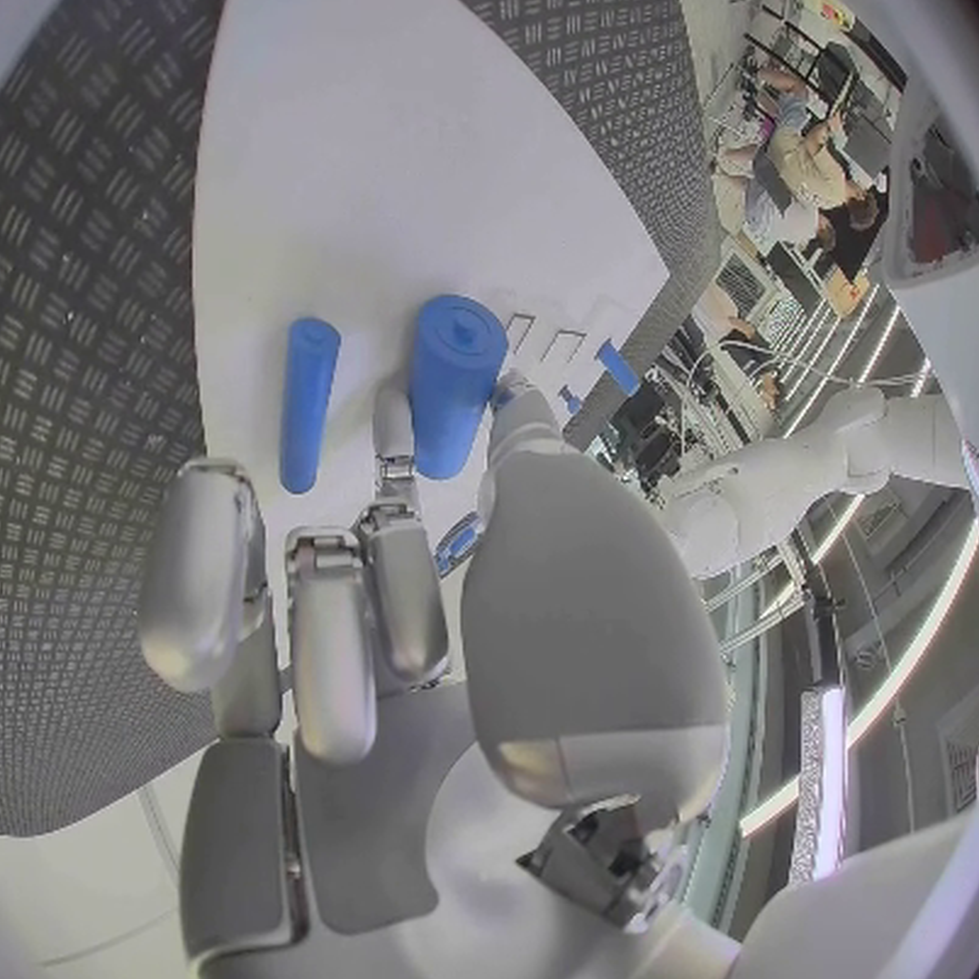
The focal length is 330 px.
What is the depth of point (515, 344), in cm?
14.5
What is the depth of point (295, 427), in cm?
8.8
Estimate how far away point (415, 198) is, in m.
0.079
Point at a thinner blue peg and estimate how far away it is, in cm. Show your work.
Position in the image: (308, 403)
Opposite edges: (300, 493), (315, 319)
Span in the image = sqrt((315 - 300)^2 + (493 - 319)^2) = 175 px
Actual span: about 4.8 cm
Distance = focal length * actual span / span in the image = 330 * 4.8 / 175 = 9.1 cm
